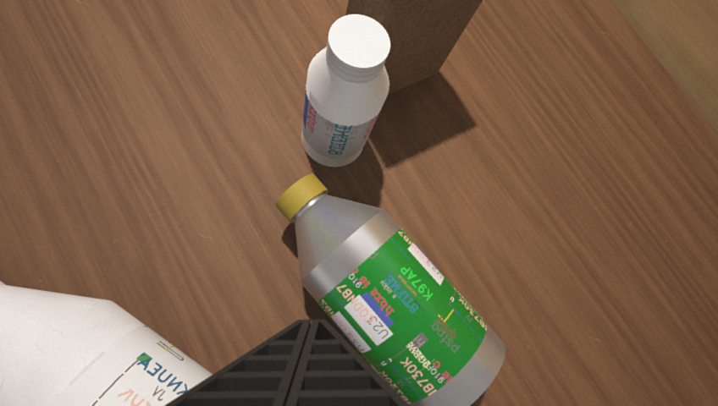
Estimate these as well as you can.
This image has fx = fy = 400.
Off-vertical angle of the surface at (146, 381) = 50 deg
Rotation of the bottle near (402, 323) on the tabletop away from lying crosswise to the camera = 48 deg
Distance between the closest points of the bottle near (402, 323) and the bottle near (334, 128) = 2.2 cm
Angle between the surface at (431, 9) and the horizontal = 90 deg
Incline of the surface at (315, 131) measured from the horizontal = 90 deg
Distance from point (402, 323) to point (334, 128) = 11.3 cm
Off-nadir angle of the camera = 20 deg
